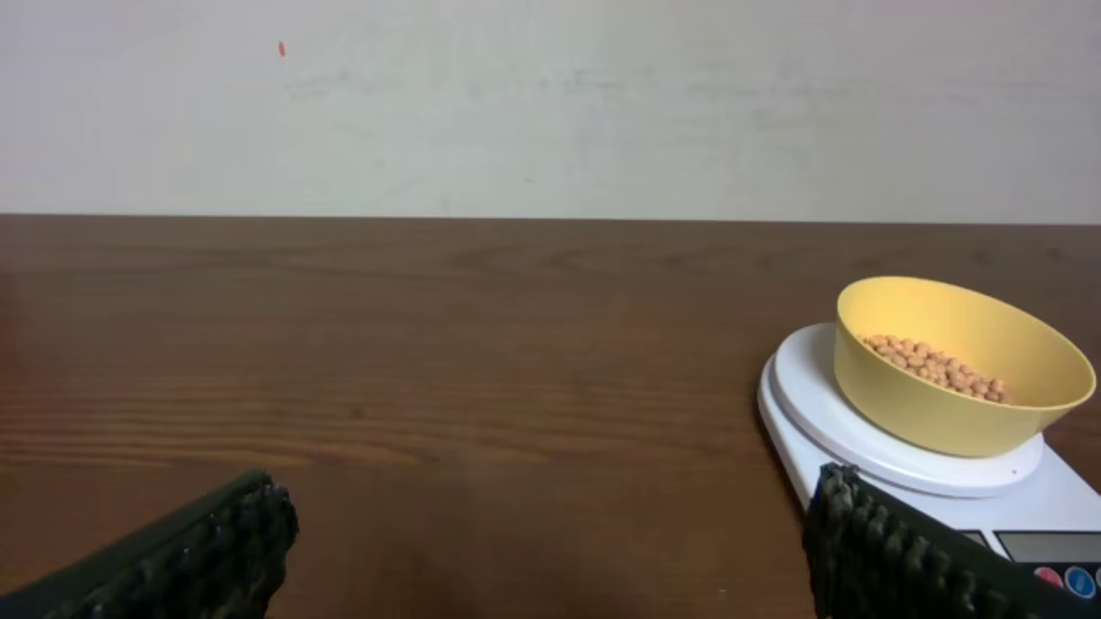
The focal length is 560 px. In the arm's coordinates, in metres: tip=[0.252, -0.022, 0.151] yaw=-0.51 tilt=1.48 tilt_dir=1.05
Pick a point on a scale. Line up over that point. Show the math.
Scale: pixel (1015, 499)
Where the gripper would land: below the image
Error right in the image ≈ 0.235 m
Error up in the image ≈ 0.122 m
Image right, in the arm's axes = (cos(yaw), sin(yaw)) = (cos(-0.51), sin(-0.51)) = (0.873, -0.488)
Image up, in the arm's axes = (-sin(yaw), cos(yaw)) = (0.488, 0.873)
Move = error right × image right + error up × image up = 0.235 × (0.873, -0.488) + 0.122 × (0.488, 0.873) = (0.265, -0.008) m
Goal = tip + move = (0.252, -0.022) + (0.265, -0.008) = (0.517, -0.030) m
Length of the move = √(0.265² + (-0.008)²) = 0.265 m
Lined up before the move (within 0.02 m)? 0.265 ≥ 0.02, so no
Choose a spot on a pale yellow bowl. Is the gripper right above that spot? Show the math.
Pale yellow bowl: pixel (922, 310)
Where the gripper would land: below the image
Error right in the image ≈ 0.231 m
Error up in the image ≈ 0.228 m
Image right, in the arm's axes = (cos(yaw), sin(yaw)) = (cos(-0.51), sin(-0.51)) = (0.873, -0.488)
Image up, in the arm's axes = (-sin(yaw), cos(yaw)) = (0.488, 0.873)
Move = error right × image right + error up × image up = 0.231 × (0.873, -0.488) + 0.228 × (0.488, 0.873) = (0.313, 0.086) m
Goal = tip + move = (0.252, -0.022) + (0.313, 0.086) = (0.565, 0.064) m
Length of the move = √(0.313² + 0.086²) = 0.325 m
Lined up (within 0.02 m)? 0.325 ≥ 0.02, so no
